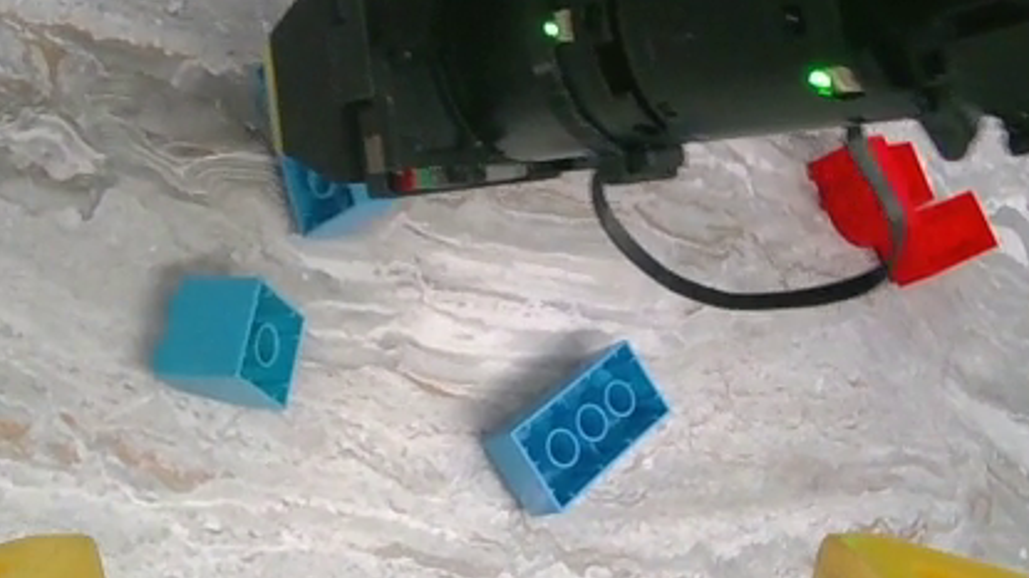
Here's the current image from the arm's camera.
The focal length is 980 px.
Camera's view: is leftward or rightward the way to push the turquoise-blue studded plastic brick at x=229, y=343 so it ends up touching the blue brick at x=561, y=445?
1: rightward
2: leftward
1
A curtain drawn sideways across the camera's view hides the turquoise-blue studded plastic brick at x=229, y=343 sooner than the red lego at x=945, y=231. Was it drawn from the left or right?
1: left
2: right
1
Wedging a spacer between the red lego at x=945, y=231 and the blue brick at x=561, y=445, should it be placed just right or left of the blue brick at x=561, y=445 in the image?
1: right
2: left
1
Sorting by position in the frame with the highest in the image listed first, which of the turquoise-blue studded plastic brick at x=229, y=343 or the red lego at x=945, y=231 comes first?
1: the red lego
2: the turquoise-blue studded plastic brick
1
For the red lego at x=945, y=231 and the turquoise-blue studded plastic brick at x=229, y=343 to be equally far from the camera by moving only the turquoise-blue studded plastic brick at x=229, y=343, should the turquoise-blue studded plastic brick at x=229, y=343 go away from the camera or toward the camera?
1: away from the camera
2: toward the camera
1
